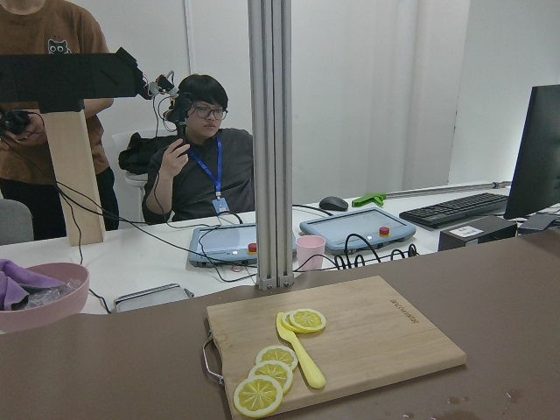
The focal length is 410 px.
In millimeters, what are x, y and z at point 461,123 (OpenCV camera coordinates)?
(1024, -501, 2300)

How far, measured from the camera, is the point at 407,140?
2633 mm

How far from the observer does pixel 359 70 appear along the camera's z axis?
8.922 feet

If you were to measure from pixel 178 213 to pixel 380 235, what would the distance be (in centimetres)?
87.9

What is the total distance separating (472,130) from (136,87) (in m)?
1.931

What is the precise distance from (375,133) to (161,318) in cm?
243.6

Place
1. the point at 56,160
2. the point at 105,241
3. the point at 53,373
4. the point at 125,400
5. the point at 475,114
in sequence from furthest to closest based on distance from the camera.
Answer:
1. the point at 475,114
2. the point at 105,241
3. the point at 56,160
4. the point at 53,373
5. the point at 125,400

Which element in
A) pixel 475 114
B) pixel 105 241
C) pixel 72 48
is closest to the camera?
pixel 105 241

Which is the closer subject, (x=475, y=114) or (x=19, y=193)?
(x=19, y=193)

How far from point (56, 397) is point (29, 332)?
18.0 centimetres

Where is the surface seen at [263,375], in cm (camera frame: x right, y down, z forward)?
(-2.1, 20.9, 52.0)

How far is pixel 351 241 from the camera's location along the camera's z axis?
1.125 meters

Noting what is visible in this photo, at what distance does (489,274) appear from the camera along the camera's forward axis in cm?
80.2

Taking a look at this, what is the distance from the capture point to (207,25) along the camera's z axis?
233.4 cm

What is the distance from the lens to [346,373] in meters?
0.532

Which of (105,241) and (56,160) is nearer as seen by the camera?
(56,160)

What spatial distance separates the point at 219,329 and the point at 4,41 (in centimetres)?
138.3

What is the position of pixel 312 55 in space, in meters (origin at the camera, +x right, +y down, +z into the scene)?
(0.206, -0.998, 2.589)

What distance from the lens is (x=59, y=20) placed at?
1443 millimetres

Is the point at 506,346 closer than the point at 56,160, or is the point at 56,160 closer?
the point at 506,346

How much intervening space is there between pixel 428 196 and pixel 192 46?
159.3 centimetres

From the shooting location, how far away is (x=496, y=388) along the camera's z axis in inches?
20.69

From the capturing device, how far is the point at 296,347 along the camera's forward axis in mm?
570
